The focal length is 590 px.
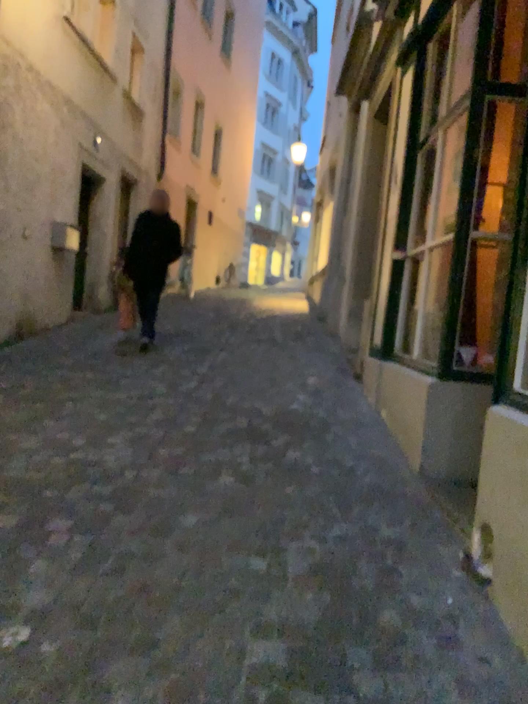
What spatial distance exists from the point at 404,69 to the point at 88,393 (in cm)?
344

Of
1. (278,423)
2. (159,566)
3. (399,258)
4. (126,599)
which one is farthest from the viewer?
(399,258)

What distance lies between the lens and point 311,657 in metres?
1.76

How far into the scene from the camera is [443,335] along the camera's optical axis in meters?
3.52

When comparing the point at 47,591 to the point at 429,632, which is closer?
the point at 429,632

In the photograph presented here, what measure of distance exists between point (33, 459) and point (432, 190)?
3.14 metres

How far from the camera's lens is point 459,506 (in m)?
2.78

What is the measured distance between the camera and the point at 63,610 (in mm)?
1938

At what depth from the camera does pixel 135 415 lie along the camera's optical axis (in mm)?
4043

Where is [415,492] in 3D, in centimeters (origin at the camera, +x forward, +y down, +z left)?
(305, 76, -78)

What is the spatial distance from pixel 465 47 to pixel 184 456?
305cm

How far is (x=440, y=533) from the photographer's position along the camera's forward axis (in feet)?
8.45

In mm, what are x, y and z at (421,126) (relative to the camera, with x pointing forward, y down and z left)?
(4188, -1541, -1116)

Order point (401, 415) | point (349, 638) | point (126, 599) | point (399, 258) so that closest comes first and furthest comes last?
1. point (349, 638)
2. point (126, 599)
3. point (401, 415)
4. point (399, 258)

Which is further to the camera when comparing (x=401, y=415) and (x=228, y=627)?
(x=401, y=415)

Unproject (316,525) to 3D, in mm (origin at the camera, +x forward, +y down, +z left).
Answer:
(2619, 801, -236)

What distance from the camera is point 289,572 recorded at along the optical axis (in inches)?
87.4

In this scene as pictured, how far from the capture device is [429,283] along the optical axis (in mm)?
4324

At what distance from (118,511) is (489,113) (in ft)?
12.2

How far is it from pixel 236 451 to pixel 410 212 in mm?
2187

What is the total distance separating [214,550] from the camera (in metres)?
2.36

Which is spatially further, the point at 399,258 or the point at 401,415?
the point at 399,258

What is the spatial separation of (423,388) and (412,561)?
4.26 ft
